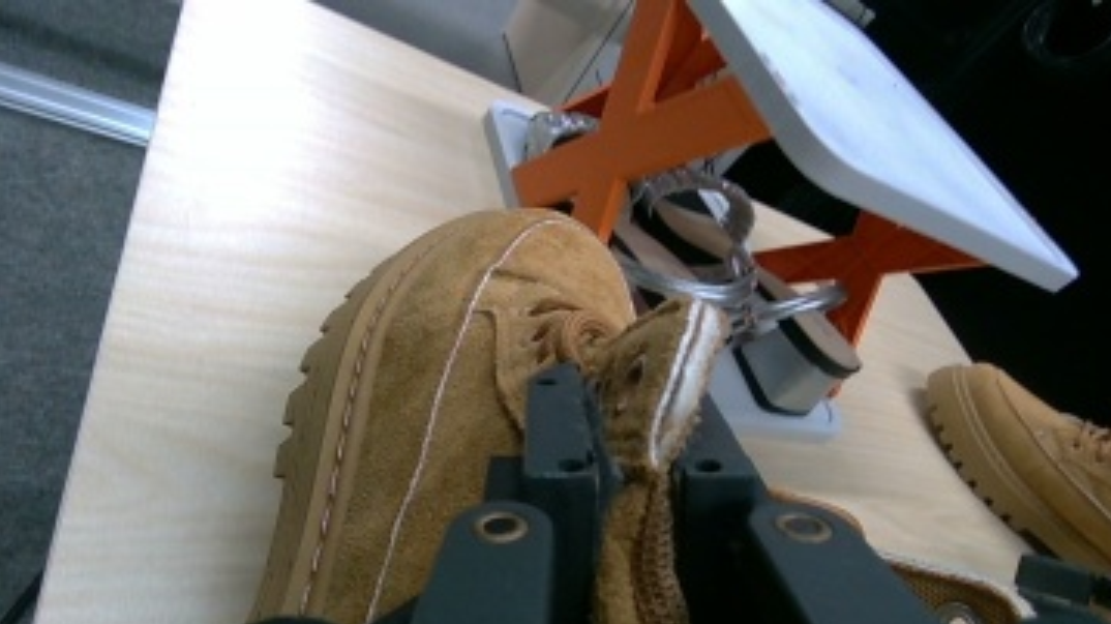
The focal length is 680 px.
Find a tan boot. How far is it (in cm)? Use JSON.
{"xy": [1100, 488], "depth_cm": 51.0}
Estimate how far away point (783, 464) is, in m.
0.429
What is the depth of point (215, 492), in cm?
23.0
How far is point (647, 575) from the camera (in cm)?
8.2
